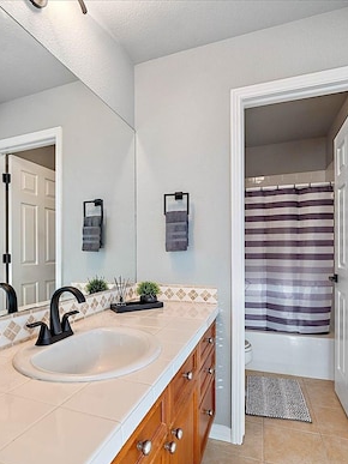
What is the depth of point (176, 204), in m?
1.798
